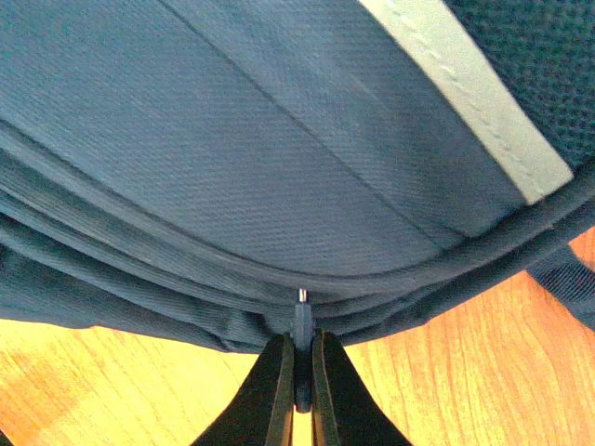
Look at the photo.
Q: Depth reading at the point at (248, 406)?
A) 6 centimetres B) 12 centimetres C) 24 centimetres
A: A
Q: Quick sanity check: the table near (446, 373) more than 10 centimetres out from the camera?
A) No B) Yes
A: B
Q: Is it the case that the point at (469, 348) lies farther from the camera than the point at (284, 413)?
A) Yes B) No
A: A
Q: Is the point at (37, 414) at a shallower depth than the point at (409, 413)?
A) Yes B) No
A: A
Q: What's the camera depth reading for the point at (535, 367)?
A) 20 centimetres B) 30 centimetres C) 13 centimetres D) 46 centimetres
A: A
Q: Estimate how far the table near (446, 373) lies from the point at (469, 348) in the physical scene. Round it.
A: 2 centimetres.
